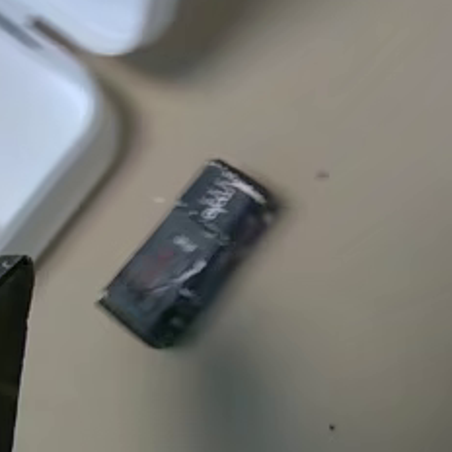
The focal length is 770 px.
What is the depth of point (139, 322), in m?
0.17
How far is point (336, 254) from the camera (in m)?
0.18
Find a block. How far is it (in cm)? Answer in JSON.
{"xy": [184, 252], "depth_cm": 16.9}
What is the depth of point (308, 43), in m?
0.19
